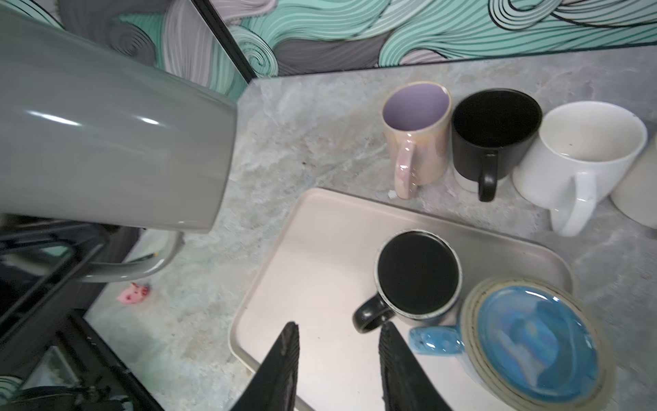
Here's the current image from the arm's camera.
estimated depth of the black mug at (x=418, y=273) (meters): 0.220
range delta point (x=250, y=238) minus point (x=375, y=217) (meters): 0.061
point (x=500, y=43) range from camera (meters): 0.459
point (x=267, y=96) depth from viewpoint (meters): 0.658
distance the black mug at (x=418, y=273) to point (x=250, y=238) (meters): 0.312
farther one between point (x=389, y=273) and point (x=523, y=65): point (x=523, y=65)
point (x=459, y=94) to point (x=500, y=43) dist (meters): 0.140
